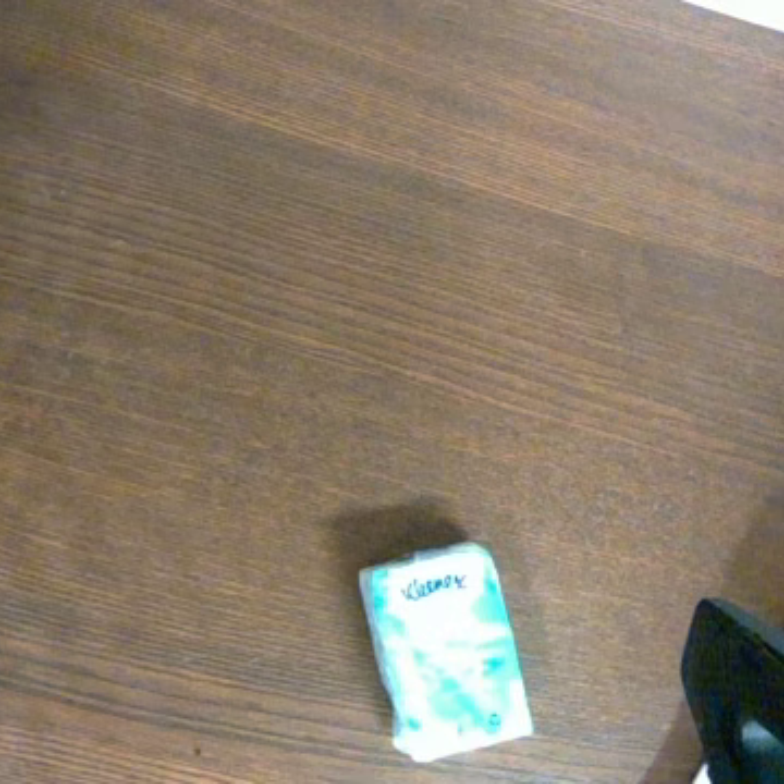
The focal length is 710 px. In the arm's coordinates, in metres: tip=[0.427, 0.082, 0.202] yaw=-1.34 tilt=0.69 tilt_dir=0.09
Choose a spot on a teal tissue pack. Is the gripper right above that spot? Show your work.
Teal tissue pack: pixel (434, 597)
Going straight down, the gripper lands at: (281, 584)
Error right in the picture ≈ 0.059 m
Error up in the picture ≈ -0.005 m
Picture right, in the arm's axes = (cos(yaw), sin(yaw)) = (cos(-1.34), sin(-1.34)) = (0.229, -0.973)
Picture up, in the arm's axes = (-sin(yaw), cos(yaw)) = (0.973, 0.229)
Move = error right × picture right + error up × picture up = 0.059 × (0.229, -0.973) + (-0.005) × (0.973, 0.229) = (0.009, -0.059) m
New position = tip + move = (0.427, 0.082) + (0.009, -0.059) = (0.436, 0.023) m
Length of the move = √(0.009² + (-0.059)²) = 0.060 m
Lined up (within 0.02 m)? 0.060 ≥ 0.02, so no
